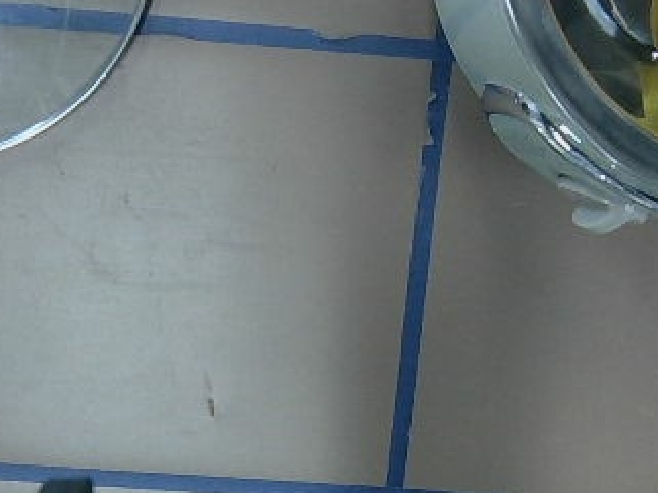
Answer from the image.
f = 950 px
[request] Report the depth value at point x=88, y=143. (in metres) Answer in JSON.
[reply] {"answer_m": 0.471}
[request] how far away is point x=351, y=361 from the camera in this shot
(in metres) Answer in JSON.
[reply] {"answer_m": 0.501}
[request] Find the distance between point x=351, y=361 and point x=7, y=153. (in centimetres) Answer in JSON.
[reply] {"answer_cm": 20.4}
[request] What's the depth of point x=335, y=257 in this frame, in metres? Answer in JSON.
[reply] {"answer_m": 0.488}
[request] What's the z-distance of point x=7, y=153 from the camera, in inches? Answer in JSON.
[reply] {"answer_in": 18.5}
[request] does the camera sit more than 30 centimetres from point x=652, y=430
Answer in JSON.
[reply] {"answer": true}
